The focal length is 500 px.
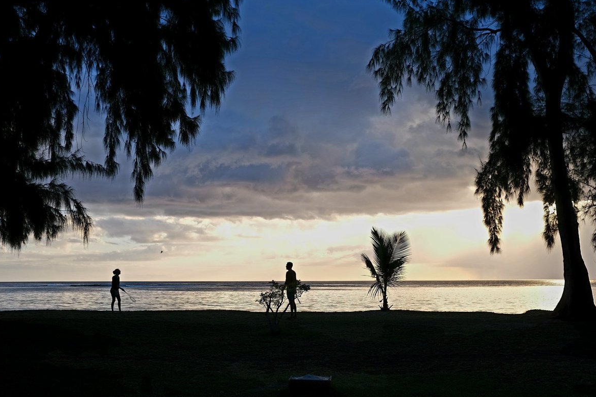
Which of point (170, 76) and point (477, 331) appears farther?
point (477, 331)

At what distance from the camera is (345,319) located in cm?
1663

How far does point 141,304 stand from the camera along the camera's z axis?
1248 inches

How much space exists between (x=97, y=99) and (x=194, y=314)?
12008 mm

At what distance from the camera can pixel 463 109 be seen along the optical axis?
1608cm

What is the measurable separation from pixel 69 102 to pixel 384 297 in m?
15.5

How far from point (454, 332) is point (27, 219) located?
34.9 ft

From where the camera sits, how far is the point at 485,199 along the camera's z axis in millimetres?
18508

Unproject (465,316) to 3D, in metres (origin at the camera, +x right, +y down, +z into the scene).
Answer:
(5.80, 4.09, 17.35)

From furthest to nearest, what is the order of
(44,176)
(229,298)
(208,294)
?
(208,294), (229,298), (44,176)

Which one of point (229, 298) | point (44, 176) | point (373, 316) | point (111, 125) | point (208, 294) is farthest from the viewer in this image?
point (208, 294)

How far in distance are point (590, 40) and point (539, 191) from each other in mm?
5924

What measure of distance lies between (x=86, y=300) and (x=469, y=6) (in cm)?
3245

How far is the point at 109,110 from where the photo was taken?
23.9 feet

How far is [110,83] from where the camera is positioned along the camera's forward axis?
23.0 ft

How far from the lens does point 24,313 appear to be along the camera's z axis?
16.9 metres

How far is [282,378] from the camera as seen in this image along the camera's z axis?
8.46 meters

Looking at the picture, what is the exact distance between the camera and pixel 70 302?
110 feet

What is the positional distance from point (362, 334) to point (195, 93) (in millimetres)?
8508

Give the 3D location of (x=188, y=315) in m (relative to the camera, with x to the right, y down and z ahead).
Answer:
(-3.83, 4.09, 17.56)

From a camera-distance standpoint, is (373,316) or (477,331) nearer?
(477,331)

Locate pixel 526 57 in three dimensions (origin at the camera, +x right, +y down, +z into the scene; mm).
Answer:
(7551, -4660, 16478)

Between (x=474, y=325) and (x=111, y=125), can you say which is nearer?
(x=111, y=125)
